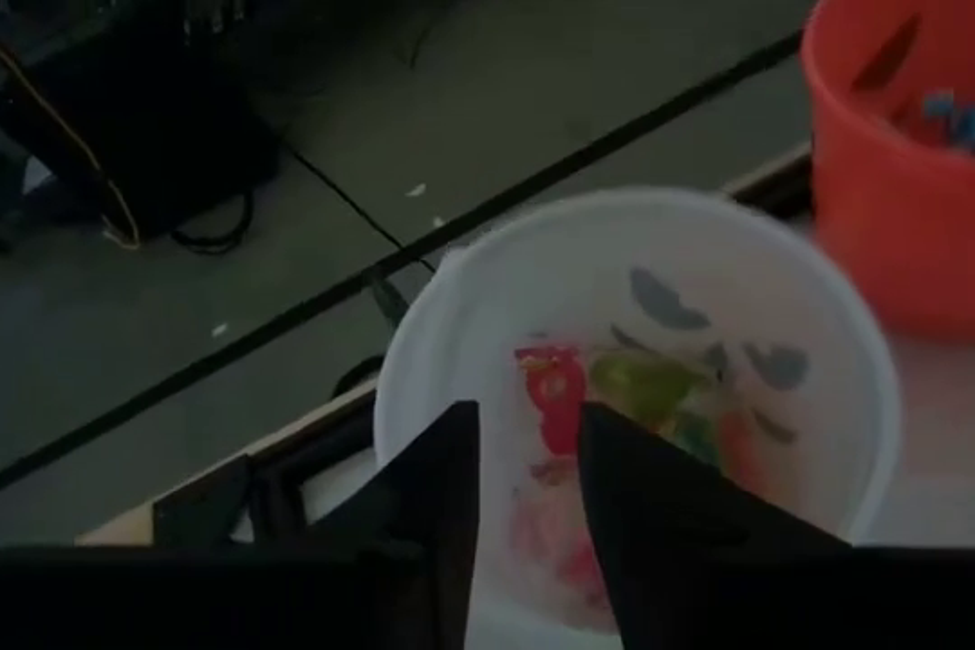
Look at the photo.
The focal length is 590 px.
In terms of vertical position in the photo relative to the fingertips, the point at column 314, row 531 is further down.
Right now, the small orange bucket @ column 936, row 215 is 17 cm from the gripper tips.
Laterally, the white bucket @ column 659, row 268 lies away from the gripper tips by 6 cm right.
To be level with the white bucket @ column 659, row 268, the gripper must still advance 12 cm.
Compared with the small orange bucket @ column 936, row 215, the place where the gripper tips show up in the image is lower.
